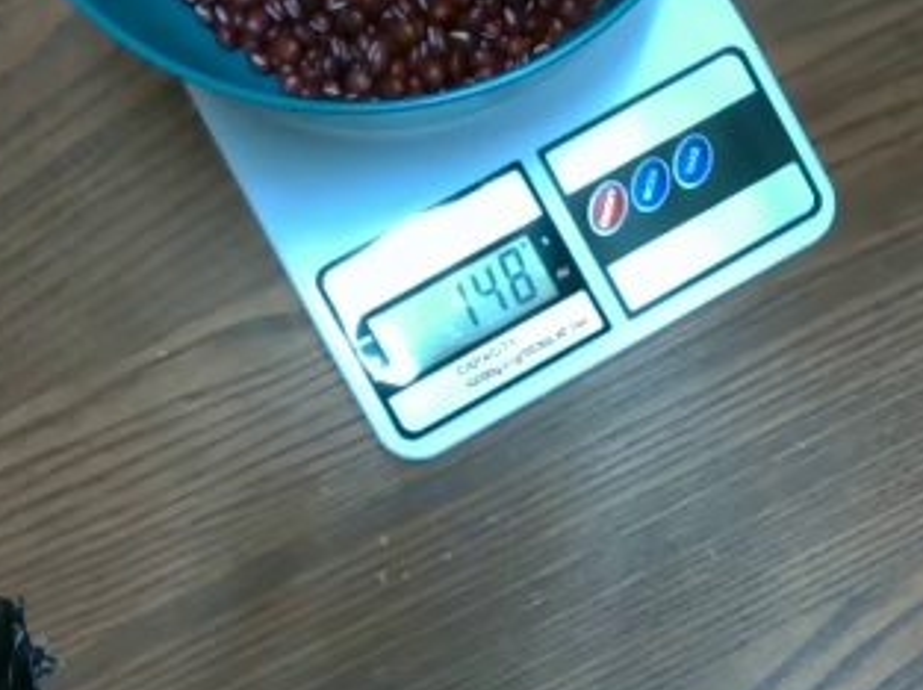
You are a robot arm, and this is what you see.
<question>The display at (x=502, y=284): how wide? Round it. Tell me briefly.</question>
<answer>The display at (x=502, y=284): about 2 centimetres.</answer>
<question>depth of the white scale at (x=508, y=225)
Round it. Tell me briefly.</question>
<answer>About 28 centimetres.</answer>
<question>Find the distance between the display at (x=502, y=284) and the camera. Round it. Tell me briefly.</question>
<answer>28 centimetres, roughly.</answer>
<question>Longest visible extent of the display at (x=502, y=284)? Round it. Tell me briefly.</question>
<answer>around 5 centimetres</answer>
